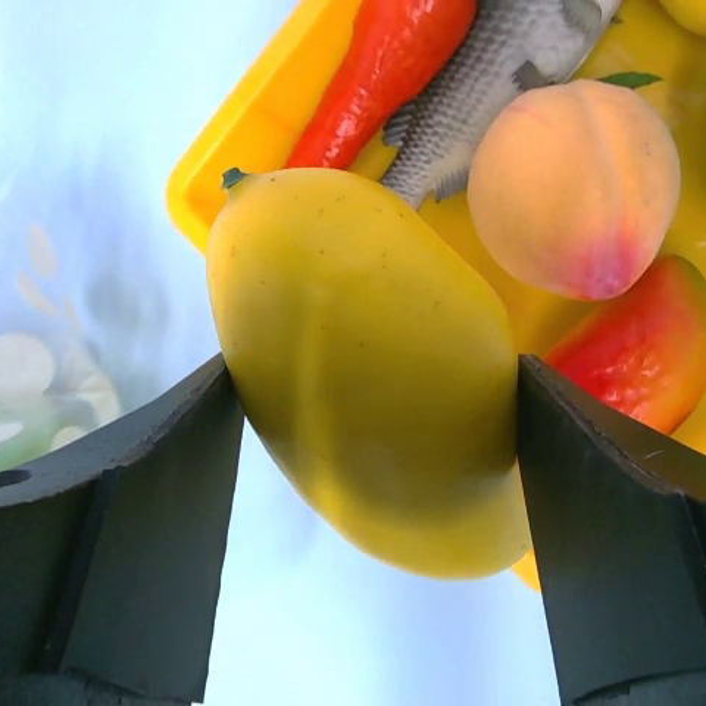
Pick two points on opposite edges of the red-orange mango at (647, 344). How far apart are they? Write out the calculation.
Physical size: about 5.1 cm
Edges: (611, 305), (699, 400)
Size in pixels = sqrt((699 - 611)^2 + (400 - 305)^2) = 129 px
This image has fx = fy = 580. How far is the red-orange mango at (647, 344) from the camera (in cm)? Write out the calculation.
Depth = focal length * physical size / size in pixels = 580 * 5.1 / 129 = 22.9 cm
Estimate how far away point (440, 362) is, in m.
0.115
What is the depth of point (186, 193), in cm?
25.6
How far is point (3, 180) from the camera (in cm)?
38.3
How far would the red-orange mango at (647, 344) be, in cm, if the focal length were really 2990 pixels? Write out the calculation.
Depth = focal length * physical size / size in pixels = 2990 * 5.1 / 129 = 118.2 cm
